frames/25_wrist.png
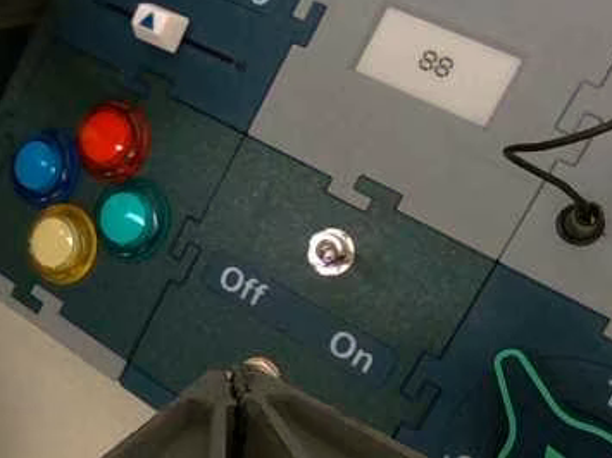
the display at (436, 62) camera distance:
0.26m
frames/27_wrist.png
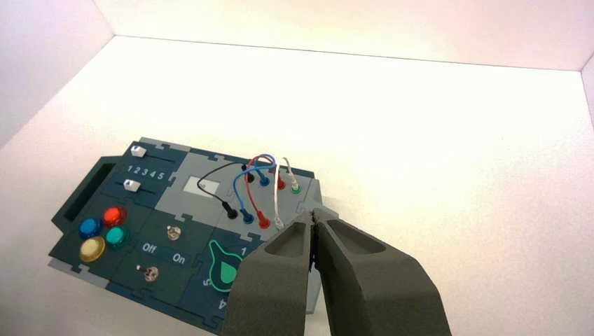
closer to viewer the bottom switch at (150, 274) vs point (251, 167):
The bottom switch at (150, 274)
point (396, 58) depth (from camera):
0.64m
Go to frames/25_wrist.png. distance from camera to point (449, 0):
0.26m
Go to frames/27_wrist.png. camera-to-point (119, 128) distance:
0.63m
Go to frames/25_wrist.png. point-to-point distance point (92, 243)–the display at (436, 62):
0.14m
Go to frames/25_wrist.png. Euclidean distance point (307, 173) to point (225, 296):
0.05m
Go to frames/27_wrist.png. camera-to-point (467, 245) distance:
0.40m
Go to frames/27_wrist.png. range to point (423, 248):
0.41m
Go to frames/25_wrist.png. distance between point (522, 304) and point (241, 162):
0.11m
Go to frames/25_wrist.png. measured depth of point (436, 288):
0.25m
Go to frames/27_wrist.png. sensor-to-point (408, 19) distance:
0.56m
